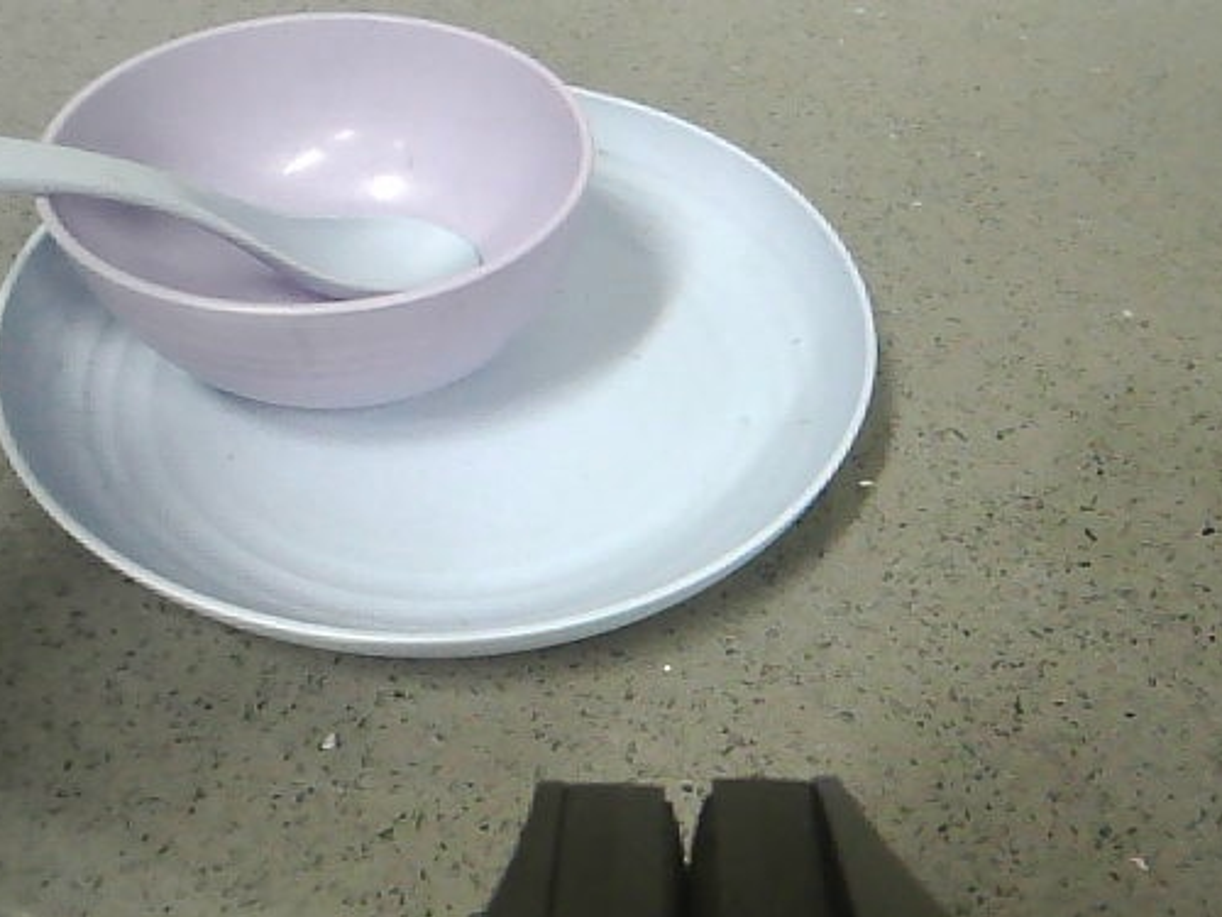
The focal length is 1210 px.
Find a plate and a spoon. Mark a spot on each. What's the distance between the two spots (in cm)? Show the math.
Plate: at (570, 490), depth: about 30.8 cm
Spoon: at (331, 255), depth: about 34.2 cm
Offset across the image: about 9.7 cm
Depth offset = 34.2 - 30.8 = 3.4 cm
Straight-line distance = sqrt(offset across the image^2 + depth offset^2) = sqrt(9.7^2 + 3.4^2) = 10.3 cm
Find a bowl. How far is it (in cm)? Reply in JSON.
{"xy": [321, 111], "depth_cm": 35.4}
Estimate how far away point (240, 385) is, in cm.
28.9
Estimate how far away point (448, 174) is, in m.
0.36
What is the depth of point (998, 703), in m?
0.28
